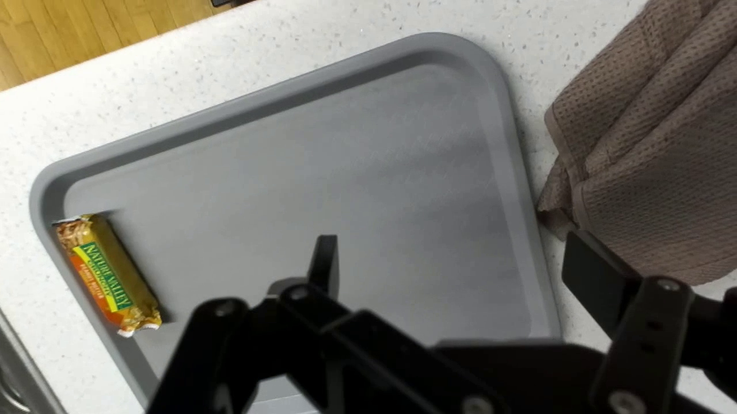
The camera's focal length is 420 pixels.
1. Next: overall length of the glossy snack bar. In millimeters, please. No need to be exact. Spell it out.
One hundred sixteen millimetres
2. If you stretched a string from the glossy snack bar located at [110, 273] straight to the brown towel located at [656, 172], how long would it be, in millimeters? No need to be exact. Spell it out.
Four hundred thirty-one millimetres
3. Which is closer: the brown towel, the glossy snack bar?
The brown towel
